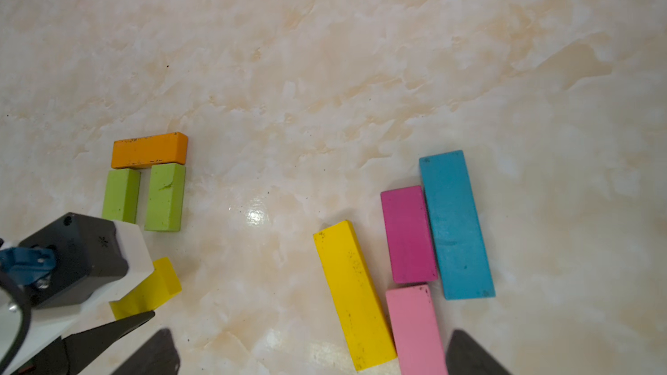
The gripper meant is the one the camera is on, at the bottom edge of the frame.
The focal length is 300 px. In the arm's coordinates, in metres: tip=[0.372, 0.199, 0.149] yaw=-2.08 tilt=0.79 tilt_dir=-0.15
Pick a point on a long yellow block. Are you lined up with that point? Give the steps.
Long yellow block: pixel (353, 295)
Spot straight below the gripper: (376, 309)
Gap right in the image ≈ -0.016 m
Gap up in the image ≈ 0.008 m
Image right, in the arm's axes = (cos(yaw), sin(yaw)) = (cos(-2.08), sin(-2.08)) = (-0.487, -0.873)
Image up, in the arm's axes = (-sin(yaw), cos(yaw)) = (0.873, -0.487)
Move = gap right × image right + gap up × image up = -0.016 × (-0.487, -0.873) + 0.008 × (0.873, -0.487) = (0.015, 0.010) m
Goal = tip + move = (0.372, 0.199) + (0.015, 0.010) = (0.387, 0.209) m
Length of the move = √(0.015² + 0.010²) = 0.018 m
Lined up (within 0.02 m)? 0.018 < 0.02, so yes
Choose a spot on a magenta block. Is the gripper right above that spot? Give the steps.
Magenta block: pixel (407, 235)
Spot straight below the gripper: (376, 309)
Gap right in the image ≈ 0.023 m
Gap up in the image ≈ 0.046 m
Image right, in the arm's axes = (cos(yaw), sin(yaw)) = (cos(-2.08), sin(-2.08)) = (-0.487, -0.873)
Image up, in the arm's axes = (-sin(yaw), cos(yaw)) = (0.873, -0.487)
Move = gap right × image right + gap up × image up = 0.023 × (-0.487, -0.873) + 0.046 × (0.873, -0.487) = (0.029, -0.042) m
Goal = tip + move = (0.372, 0.199) + (0.029, -0.042) = (0.401, 0.157) m
Length of the move = √(0.029² + (-0.042)²) = 0.051 m
Lined up (within 0.02 m)? 0.051 ≥ 0.02, so no
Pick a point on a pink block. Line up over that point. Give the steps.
Pink block: pixel (419, 339)
Spot straight below the gripper: (376, 309)
Gap right in the image ≈ 0.027 m
Gap up in the image ≈ -0.016 m
Image right, in the arm's axes = (cos(yaw), sin(yaw)) = (cos(-2.08), sin(-2.08)) = (-0.487, -0.873)
Image up, in the arm's axes = (-sin(yaw), cos(yaw)) = (0.873, -0.487)
Move = gap right × image right + gap up × image up = 0.027 × (-0.487, -0.873) + (-0.016) × (0.873, -0.487) = (-0.027, -0.016) m
Goal = tip + move = (0.372, 0.199) + (-0.027, -0.016) = (0.345, 0.183) m
Length of the move = √((-0.027)² + (-0.016)²) = 0.031 m
Lined up before the move (within 0.02 m)? 0.031 ≥ 0.02, so no
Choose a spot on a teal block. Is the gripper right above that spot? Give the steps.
Teal block: pixel (455, 224)
Spot straight below the gripper: (376, 309)
Gap right in the image ≈ 0.055 m
Gap up in the image ≈ 0.053 m
Image right, in the arm's axes = (cos(yaw), sin(yaw)) = (cos(-2.08), sin(-2.08)) = (-0.487, -0.873)
Image up, in the arm's axes = (-sin(yaw), cos(yaw)) = (0.873, -0.487)
Move = gap right × image right + gap up × image up = 0.055 × (-0.487, -0.873) + 0.053 × (0.873, -0.487) = (0.019, -0.074) m
Goal = tip + move = (0.372, 0.199) + (0.019, -0.074) = (0.391, 0.125) m
Length of the move = √(0.019² + (-0.074)²) = 0.076 m
Lined up (within 0.02 m)? 0.076 ≥ 0.02, so no
